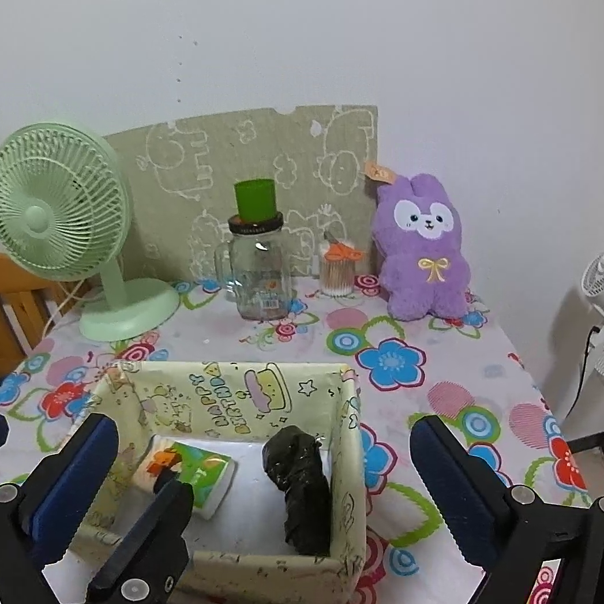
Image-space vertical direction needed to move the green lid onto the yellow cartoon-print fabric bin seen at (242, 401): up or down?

down

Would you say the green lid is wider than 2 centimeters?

yes

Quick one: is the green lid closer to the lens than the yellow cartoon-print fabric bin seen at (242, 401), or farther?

farther

